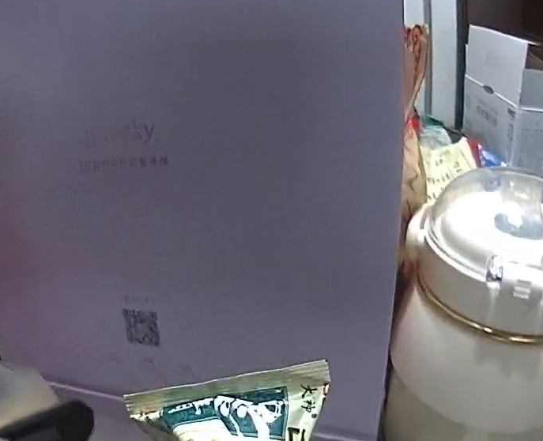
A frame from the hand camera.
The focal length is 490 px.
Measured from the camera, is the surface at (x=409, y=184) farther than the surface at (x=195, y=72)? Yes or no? Yes.
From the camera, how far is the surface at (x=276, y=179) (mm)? About 180mm.
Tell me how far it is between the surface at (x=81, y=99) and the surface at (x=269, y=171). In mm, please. About 88mm.
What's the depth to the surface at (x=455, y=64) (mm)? About 783mm.
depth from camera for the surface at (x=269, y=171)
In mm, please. About 180mm.
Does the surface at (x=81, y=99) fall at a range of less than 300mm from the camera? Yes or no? Yes.
